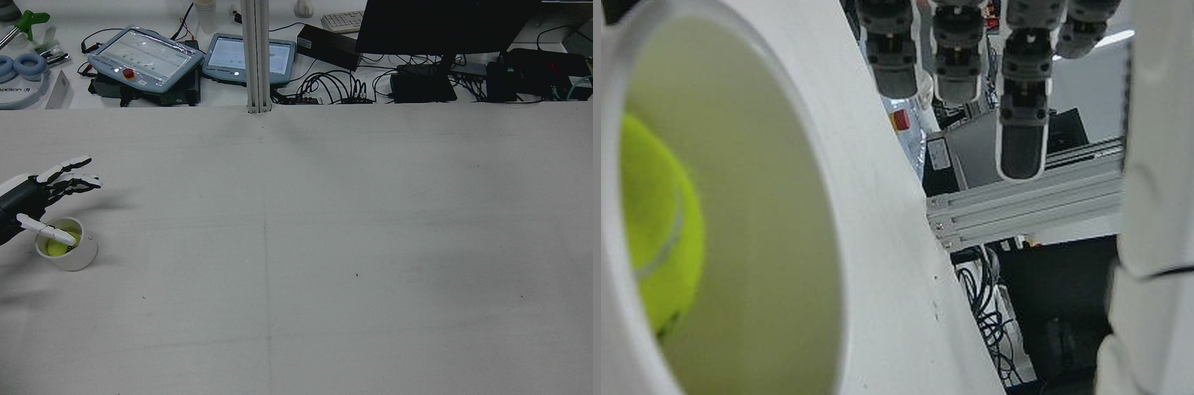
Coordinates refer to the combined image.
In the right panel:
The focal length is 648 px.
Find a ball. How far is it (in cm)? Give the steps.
Pixel: (656, 235)
Endpoints: (654, 133), (676, 321)
Size in pixels = sqrt((676 - 654)^2 + (321 - 133)^2) = 189 px
True size ≈ 4.6 cm
Distance = focal length * true size / size in pixels = 648 * 4.6 / 189 = 15.8 cm
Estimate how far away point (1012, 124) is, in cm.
22.5
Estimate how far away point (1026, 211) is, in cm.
68.2
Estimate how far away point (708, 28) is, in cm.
15.6
